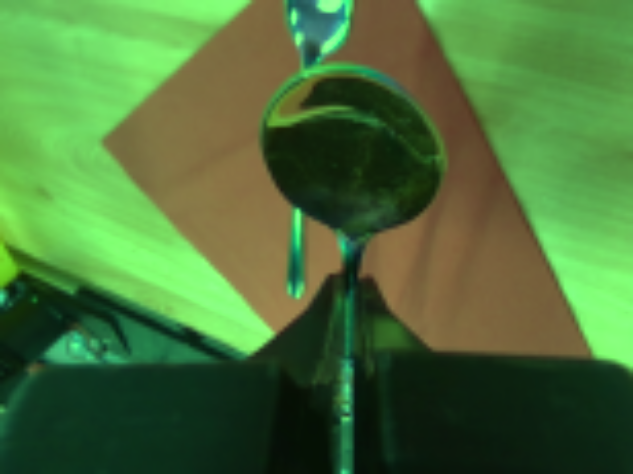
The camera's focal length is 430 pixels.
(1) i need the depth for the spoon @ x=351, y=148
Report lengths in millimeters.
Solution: 104 millimetres
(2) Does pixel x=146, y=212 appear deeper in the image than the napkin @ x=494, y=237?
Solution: yes
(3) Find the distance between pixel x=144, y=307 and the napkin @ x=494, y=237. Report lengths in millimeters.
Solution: 332 millimetres
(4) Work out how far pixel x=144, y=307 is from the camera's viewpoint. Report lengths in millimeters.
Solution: 400 millimetres
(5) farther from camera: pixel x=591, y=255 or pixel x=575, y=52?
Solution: pixel x=591, y=255
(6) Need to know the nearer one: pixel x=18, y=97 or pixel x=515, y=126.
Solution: pixel x=515, y=126
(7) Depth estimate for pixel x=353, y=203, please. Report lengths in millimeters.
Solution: 111 millimetres
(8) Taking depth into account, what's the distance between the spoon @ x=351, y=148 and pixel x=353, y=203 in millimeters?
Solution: 15 millimetres
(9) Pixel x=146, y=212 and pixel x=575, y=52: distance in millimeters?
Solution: 254 millimetres
